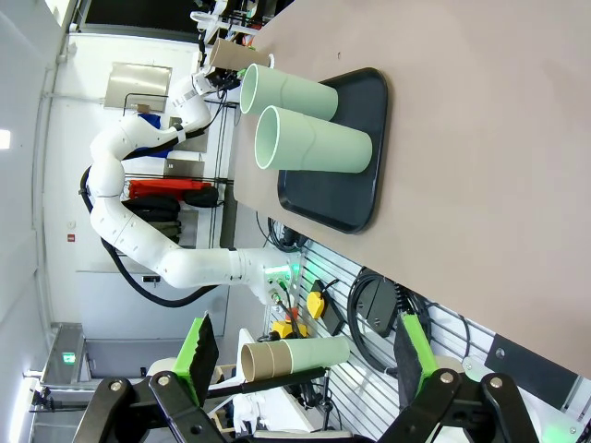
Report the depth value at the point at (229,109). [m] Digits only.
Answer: 4.178
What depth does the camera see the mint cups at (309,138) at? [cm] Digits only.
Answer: 42.7
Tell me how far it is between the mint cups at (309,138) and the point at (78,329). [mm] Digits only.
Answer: 5544
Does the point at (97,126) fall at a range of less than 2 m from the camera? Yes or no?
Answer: No.
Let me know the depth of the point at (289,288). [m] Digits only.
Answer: 0.989
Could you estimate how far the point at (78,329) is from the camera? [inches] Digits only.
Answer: 171.9
